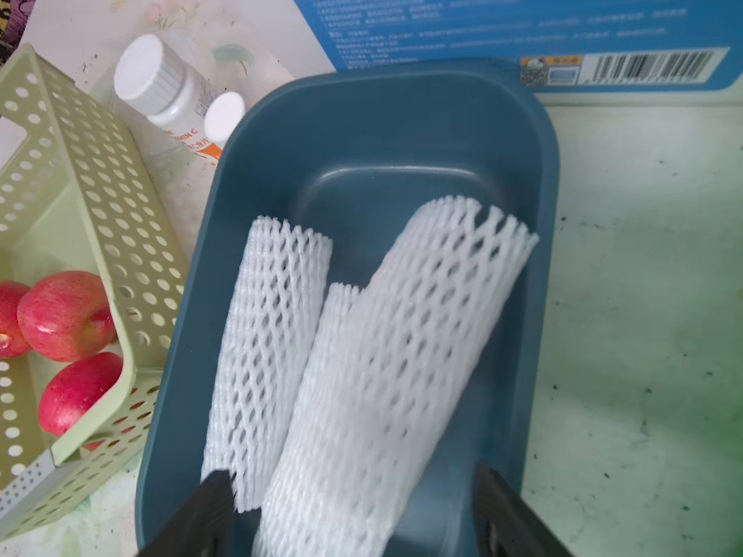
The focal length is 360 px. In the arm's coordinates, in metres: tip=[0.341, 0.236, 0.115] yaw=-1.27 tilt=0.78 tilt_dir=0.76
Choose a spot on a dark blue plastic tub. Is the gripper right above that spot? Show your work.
Dark blue plastic tub: at (359, 144)
Where the gripper would land: (405, 448)
Gap right in the image ≈ -0.037 m
Gap up in the image ≈ 0.154 m
Image right, in the arm's axes = (cos(yaw), sin(yaw)) = (cos(-1.27), sin(-1.27)) = (0.296, -0.955)
Image up, in the arm's axes = (-sin(yaw), cos(yaw)) = (0.955, 0.296)
Move = gap right × image right + gap up × image up = -0.037 × (0.296, -0.955) + 0.154 × (0.955, 0.296) = (0.136, 0.081) m
Goal = tip + move = (0.341, 0.236) + (0.136, 0.081) = (0.477, 0.317) m
Distance to move = √(0.136² + 0.081²) = 0.158 m
Lined up (within 0.02 m)? 0.158 ≥ 0.02, so no
